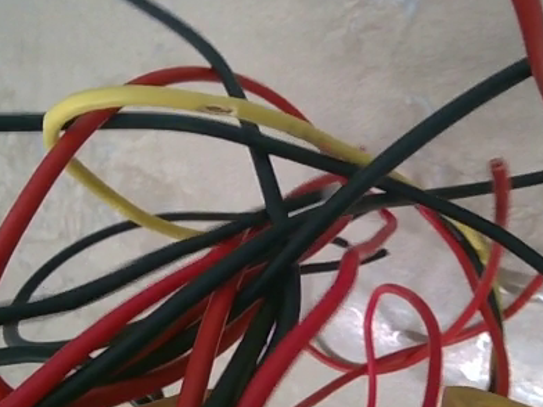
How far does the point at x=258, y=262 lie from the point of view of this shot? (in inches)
I'd say 3.4 in.
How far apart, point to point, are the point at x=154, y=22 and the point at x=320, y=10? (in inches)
They're about 3.4 in apart.
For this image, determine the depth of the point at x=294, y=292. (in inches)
About 3.3 in from the camera.
